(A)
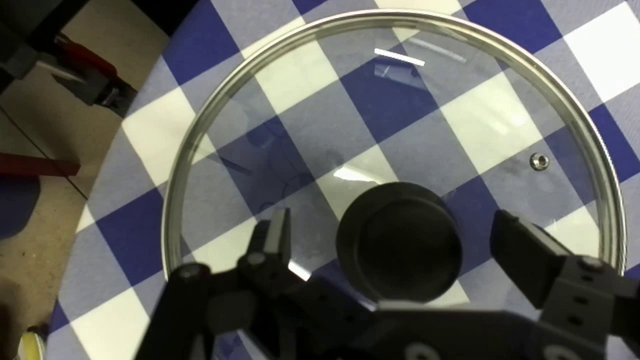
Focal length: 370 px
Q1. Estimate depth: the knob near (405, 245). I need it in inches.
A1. 6.0 inches

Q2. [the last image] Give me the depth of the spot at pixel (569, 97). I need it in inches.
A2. 7.7 inches

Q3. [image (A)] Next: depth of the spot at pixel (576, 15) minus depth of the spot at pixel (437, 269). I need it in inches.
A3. 2.2 inches

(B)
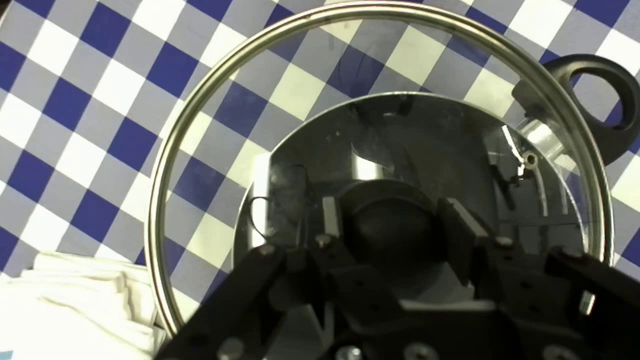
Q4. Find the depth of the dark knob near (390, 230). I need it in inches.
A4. 5.9 inches

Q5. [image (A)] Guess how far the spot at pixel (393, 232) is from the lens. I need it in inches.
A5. 6.0 inches

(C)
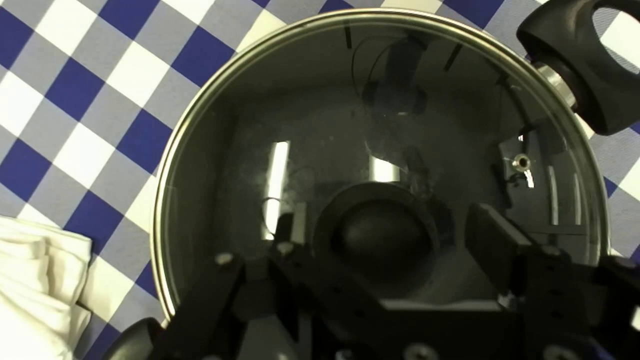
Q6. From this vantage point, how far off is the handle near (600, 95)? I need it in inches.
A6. 8.0 inches

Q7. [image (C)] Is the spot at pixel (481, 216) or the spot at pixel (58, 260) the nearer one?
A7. the spot at pixel (481, 216)

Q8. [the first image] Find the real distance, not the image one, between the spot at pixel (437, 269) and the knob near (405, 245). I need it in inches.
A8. 0.6 inches

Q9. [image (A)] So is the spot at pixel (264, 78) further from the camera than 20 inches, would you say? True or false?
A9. false

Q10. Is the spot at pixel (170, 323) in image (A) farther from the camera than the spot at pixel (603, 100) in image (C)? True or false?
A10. false

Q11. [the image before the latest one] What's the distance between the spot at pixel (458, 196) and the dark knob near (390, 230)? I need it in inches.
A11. 2.8 inches

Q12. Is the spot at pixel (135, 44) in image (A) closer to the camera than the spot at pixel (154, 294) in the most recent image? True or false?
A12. false

